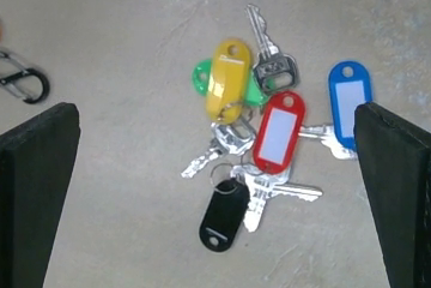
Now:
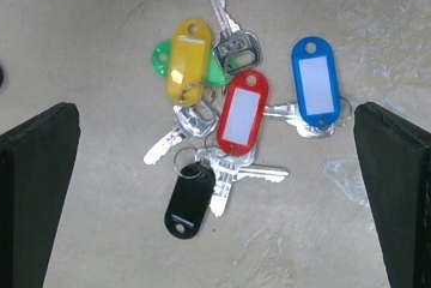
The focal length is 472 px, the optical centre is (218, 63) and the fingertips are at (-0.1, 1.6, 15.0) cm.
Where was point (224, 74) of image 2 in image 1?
[262, 94]
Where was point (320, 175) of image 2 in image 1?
[353, 197]
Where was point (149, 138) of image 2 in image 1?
[186, 153]
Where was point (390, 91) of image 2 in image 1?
[426, 117]
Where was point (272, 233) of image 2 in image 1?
[304, 250]
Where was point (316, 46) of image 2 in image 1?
[353, 70]
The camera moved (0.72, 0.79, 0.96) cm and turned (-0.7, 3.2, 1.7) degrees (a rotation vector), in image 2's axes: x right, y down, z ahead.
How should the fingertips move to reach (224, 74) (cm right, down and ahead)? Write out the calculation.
Match in image 1: (262, 94)
Lens distortion: small
Corrected for the turn = (262, 94) rotated by (0.7, -3.2, -1.7) degrees = (236, 87)
Parallax in y = 87 − 74 = 13 px
Pixels from centre = 87 − 63 = 24 px
Depth = (focal length × move down − pixels from centre × move ahead) ÷ parallax = (472 × 0.79 − 24 × 0.96) ÷ 13 = (372.88 − 23.04) ÷ 13 = 349.84 ÷ 13 = 26.9 cm
Right of the camera = (x − centre x) × depth ÷ focal length = (224 − 218) × 26.9 ÷ 472 = 0.3 cm
Down from the camera = (y − centre y) × depth ÷ focal length = (74 − 63) × 26.9 ÷ 472 = 0.6 cm
From the fingertips = (right, down, depth) − fingertips = (0.3, 0.6, 26.9) − (-0.1, 1.6, 15.0) = (0.4, -1.0, 11.9) cm
If I closed now, would that point be between the fingertips? no
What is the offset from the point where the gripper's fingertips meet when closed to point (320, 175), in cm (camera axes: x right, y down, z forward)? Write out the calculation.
Match in image 1: (353, 197)
Lens distortion: small
Corrected for the turn = (353, 197) rotated by (0.7, -3.2, -1.7) degrees = (328, 185)
Parallax in y = 185 − 175 = 10 px
Pixels from centre = 185 − 63 = 122 px
Depth = (focal length × move down − pixels from centre × move ahead) ÷ parallax = (472 × 0.79 − 122 × 0.96) ÷ 10 = (372.88 − 117.12) ÷ 10 = 255.76 ÷ 10 = 25.6 cm
Right of the camera = (x − centre x) × depth ÷ focal length = (320 − 218) × 25.6 ÷ 472 = 5.5 cm
Down from the camera = (y − centre y) × depth ÷ focal length = (175 − 63) × 25.6 ÷ 472 = 6.1 cm
From the fingertips = (right, down, depth) − fingertips = (5.5, 6.1, 25.6) − (-0.1, 1.6, 15.0) = (5.6, 4.5, 10.6) cm
If I closed now, would that point be between the fingertips? no
